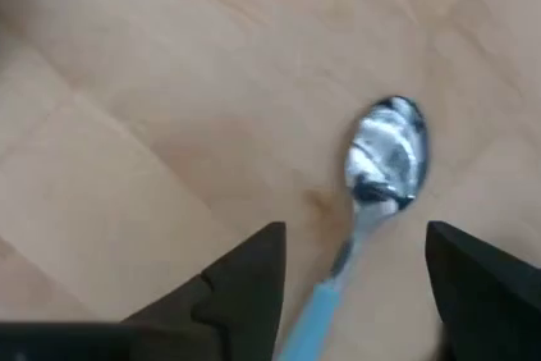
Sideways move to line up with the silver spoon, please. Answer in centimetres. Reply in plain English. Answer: For the silver spoon: 1.3 cm right.
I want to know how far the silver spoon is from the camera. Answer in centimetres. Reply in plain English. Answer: Its depth is about 13.6 cm.
